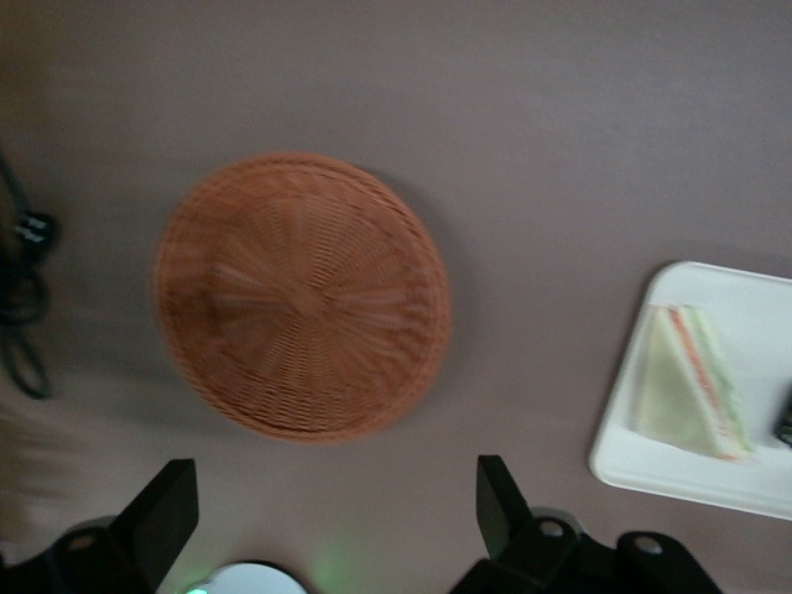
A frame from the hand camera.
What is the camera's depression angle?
Around 72°.
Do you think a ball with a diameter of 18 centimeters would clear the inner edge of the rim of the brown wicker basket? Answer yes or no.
Yes.
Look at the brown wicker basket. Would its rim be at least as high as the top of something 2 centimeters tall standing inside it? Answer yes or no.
Yes.
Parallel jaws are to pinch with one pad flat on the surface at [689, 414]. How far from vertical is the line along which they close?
Around 2°.
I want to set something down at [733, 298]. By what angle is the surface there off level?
Around 0°.
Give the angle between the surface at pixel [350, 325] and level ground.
Around 2°.
